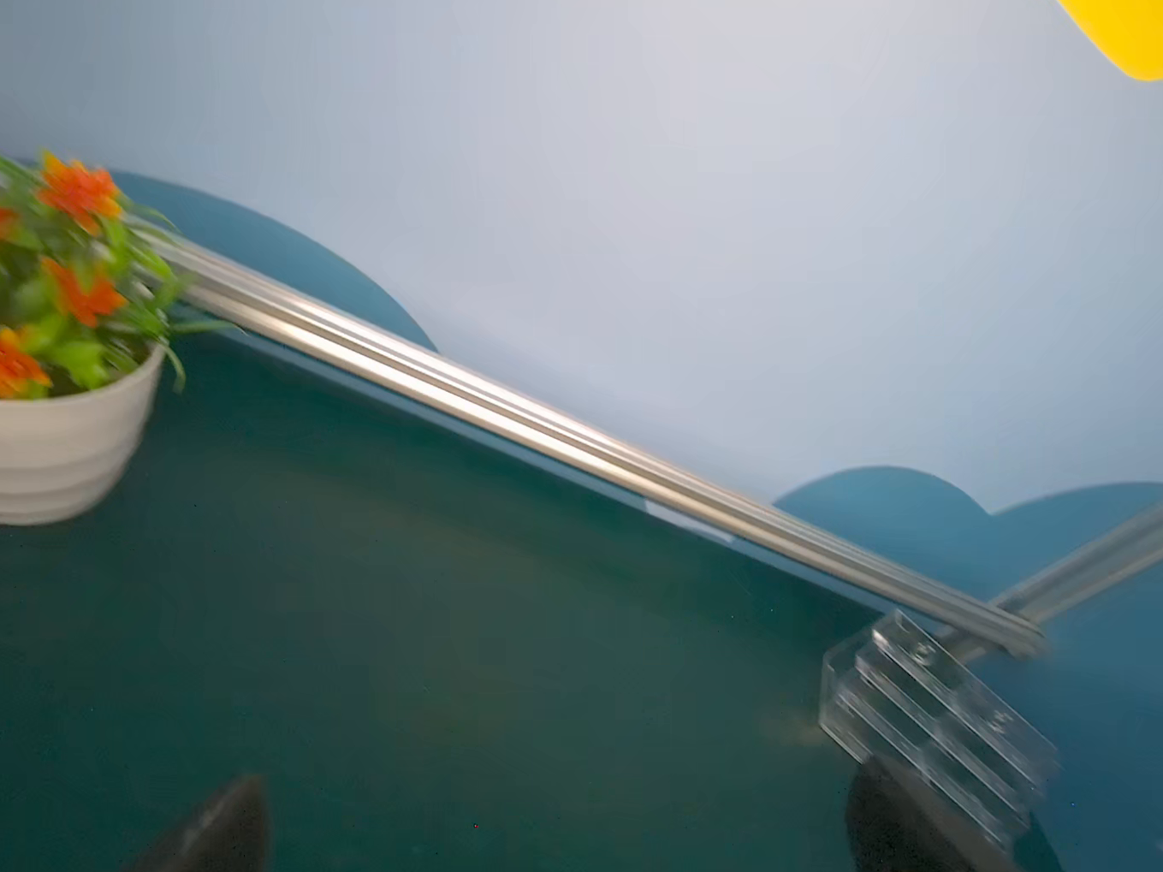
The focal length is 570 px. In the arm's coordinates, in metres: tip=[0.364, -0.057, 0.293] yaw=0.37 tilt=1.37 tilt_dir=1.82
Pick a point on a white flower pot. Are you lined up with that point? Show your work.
White flower pot: at (3, 441)
Going straight down, the gripper lands: below the picture
Error right in the picture ~ -0.187 m
Error up in the picture ~ 0.167 m
Picture right, in the arm's axes = (cos(yaw), sin(yaw)) = (cos(0.37), sin(0.37)) = (0.932, 0.362)
Picture up, in the arm's axes = (-sin(yaw), cos(yaw)) = (-0.362, 0.932)
Move = error right * picture right + error up * picture up = -0.187 * (0.932, 0.362) + 0.167 * (-0.362, 0.932) = (-0.235, 0.088) m
Goal = tip + move = (0.364, -0.057) + (-0.235, 0.088) = (0.129, 0.031) m
Length of the move = sqrt((-0.235)**2 + 0.088**2) = 0.251 m
Lined up (within 0.02 m)? 0.251 >= 0.02, so no
